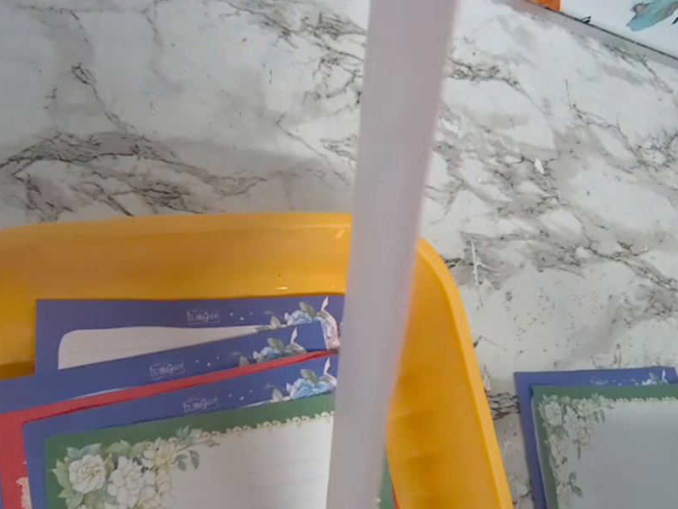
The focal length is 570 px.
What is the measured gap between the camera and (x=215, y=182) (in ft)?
1.130

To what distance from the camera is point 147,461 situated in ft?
0.855

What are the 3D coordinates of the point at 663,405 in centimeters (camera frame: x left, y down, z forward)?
(-25.7, 11.2, 45.1)

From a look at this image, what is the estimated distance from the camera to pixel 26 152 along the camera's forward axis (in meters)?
0.303

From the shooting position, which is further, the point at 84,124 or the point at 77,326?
the point at 84,124

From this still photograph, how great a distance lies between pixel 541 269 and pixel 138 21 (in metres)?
0.324

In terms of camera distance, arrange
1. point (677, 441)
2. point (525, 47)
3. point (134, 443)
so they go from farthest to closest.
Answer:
point (525, 47), point (677, 441), point (134, 443)

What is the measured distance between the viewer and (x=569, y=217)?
1.534 feet

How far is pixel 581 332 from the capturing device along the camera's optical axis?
437 millimetres

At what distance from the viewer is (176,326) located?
0.936ft

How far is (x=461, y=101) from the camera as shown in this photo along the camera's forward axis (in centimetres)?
45.1

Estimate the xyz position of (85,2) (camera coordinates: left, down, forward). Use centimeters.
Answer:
(15.0, -13.9, 34.2)

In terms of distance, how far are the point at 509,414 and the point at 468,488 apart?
10.9 cm

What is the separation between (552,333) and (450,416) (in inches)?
6.34

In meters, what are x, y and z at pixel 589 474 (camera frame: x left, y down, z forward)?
(-0.176, 0.145, 0.399)

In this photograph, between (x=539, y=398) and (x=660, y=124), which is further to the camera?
(x=660, y=124)

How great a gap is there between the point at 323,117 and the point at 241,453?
0.214m

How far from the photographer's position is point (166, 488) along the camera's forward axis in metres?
0.260

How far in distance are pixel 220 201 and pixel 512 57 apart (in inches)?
11.59

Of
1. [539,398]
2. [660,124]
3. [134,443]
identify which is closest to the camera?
[134,443]

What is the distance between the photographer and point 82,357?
0.857ft

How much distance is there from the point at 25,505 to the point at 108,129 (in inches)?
7.38

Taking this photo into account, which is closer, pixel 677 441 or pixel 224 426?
pixel 224 426
